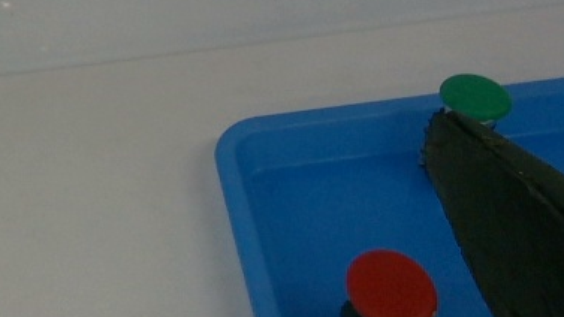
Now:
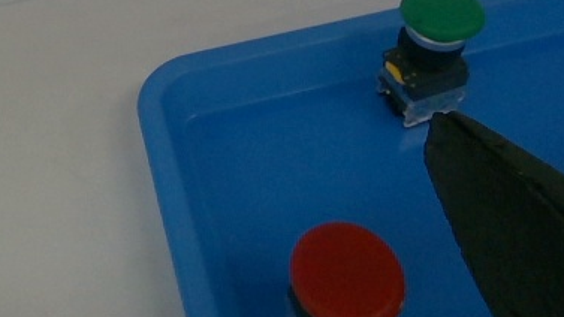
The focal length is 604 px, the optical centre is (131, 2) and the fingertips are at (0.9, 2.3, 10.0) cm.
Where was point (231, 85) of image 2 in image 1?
[294, 146]
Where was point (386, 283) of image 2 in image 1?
[422, 296]
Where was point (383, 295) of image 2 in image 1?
[419, 305]
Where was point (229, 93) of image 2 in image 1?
[292, 152]
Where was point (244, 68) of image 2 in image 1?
[306, 131]
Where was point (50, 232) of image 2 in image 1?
[136, 255]
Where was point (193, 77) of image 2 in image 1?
[262, 135]
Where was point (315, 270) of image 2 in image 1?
[365, 282]
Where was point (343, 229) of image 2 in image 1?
[389, 255]
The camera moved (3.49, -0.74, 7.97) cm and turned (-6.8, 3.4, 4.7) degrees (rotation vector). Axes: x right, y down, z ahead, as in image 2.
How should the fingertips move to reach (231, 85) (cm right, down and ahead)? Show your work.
In image 1: (294, 146)
Lens distortion: small
Corrected for the turn = (294, 146) rotated by (6.8, -3.4, -4.7) degrees = (261, 59)
Shift in x = 261 - 231 = 30 px
Pixels from centre = 261 - 131 = 130 px
Depth = (focal length · move right - pixels from centre · move ahead) / shift = (604 · 3.49 - 130 · 7.97) / 30 = (2107.96 - 1036.1) / 30 = 1071.86 / 30 = 35.7 cm
Right of the camera = (x - centre x) · depth / focal length = (231 - 131) · 35.7 / 604 = 5.9 cm
Down from the camera = (y - centre y) · depth / focal length = (85 - 2) · 35.7 / 604 = 4.9 cm
From the fingertips = (right, down, depth) - fingertips = (5.9, 4.9, 35.7) - (0.9, 2.3, 10.0) = (5.0, 2.6, 25.7) cm
Between the fingers? no
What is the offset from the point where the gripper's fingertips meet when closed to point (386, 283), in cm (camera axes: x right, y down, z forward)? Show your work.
In image 1: (422, 296)
Lens distortion: small
Corrected for the turn = (422, 296) rotated by (6.8, -3.4, -4.7) degrees = (386, 184)
Shift in y = 184 - 283 = -99 px
Pixels from centre = 184 - 2 = 182 px
Depth = (focal length · move down - pixels from centre · move ahead) / shift = (604 · (-0.74) - 182 · 7.97) / (-99) = (-446.96 - 1450.54) / (-99) = -1897.5 / (-99) = 19.2 cm
Right of the camera ≈ 8.2 cm
Down from the camera ≈ 9.1 cm
From the fingertips = (right, down, depth) - fingertips = (8.2, 9.1, 19.2) - (0.9, 2.3, 10.0) = (7.3, 6.8, 9.2) cm
Between the fingers? no
